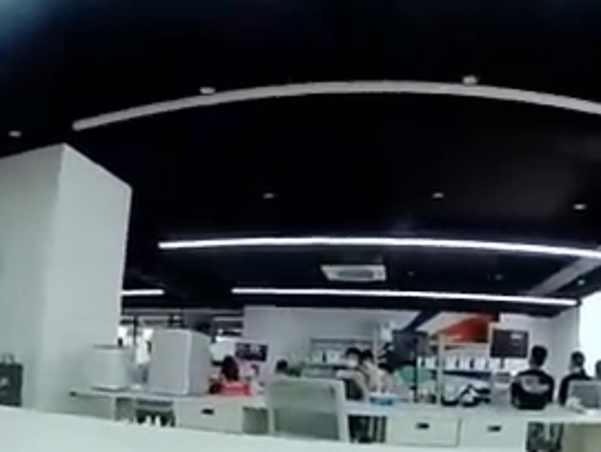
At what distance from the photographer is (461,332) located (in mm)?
5683

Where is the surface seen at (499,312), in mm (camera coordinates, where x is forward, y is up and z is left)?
(5981, -1003, -2757)

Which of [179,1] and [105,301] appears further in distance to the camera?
[105,301]

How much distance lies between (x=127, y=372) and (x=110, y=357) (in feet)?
0.53

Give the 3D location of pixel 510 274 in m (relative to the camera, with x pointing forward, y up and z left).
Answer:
(5.912, -0.482, -2.855)

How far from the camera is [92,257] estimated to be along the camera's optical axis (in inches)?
137.47

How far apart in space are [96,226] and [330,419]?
8.236 ft

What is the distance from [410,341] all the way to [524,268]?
188.5 cm

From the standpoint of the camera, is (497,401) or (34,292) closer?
(34,292)

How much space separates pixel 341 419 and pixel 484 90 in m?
2.15

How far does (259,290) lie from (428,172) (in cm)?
243.0

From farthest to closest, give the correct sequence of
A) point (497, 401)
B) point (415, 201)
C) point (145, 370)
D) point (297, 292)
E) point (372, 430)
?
1. point (297, 292)
2. point (415, 201)
3. point (497, 401)
4. point (145, 370)
5. point (372, 430)

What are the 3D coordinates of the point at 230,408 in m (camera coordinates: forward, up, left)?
(2.475, -1.020, 0.380)

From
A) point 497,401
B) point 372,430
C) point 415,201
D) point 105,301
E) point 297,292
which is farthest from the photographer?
point 297,292

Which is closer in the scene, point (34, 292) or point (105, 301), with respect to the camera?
point (34, 292)

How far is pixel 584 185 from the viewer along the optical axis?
13.276 feet

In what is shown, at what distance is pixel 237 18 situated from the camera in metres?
2.66

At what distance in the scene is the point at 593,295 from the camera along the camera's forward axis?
579.4cm

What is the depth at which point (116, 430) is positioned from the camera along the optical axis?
40.61 inches

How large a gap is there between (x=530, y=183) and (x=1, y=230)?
183.94 inches

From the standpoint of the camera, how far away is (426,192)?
15.172 feet

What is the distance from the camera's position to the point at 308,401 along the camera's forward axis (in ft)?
7.15

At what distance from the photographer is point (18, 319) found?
9.328ft
